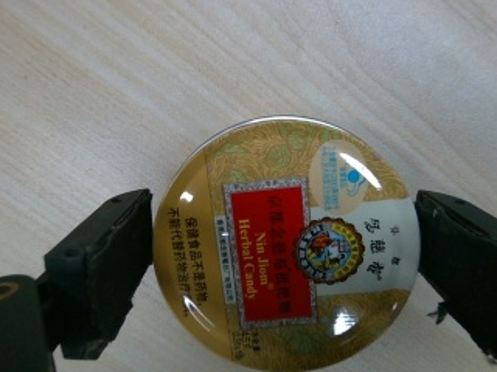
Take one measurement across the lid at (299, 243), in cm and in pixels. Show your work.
Real size ≈ 5.9 cm
Endpoints: (154, 243), (418, 243)
Apparent size = 418 - 154 = 264 px
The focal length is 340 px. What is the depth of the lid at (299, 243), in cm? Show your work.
Distance from the camera = focal length × real size / apparent size = 340 × 5.9 / 264 = 7.6 cm
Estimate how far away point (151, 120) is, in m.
0.11
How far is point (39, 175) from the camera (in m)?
0.11
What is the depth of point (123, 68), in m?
0.10
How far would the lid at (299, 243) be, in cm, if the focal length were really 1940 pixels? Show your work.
Distance from the camera = focal length × real size / apparent size = 1940 × 5.9 / 264 = 43.4 cm
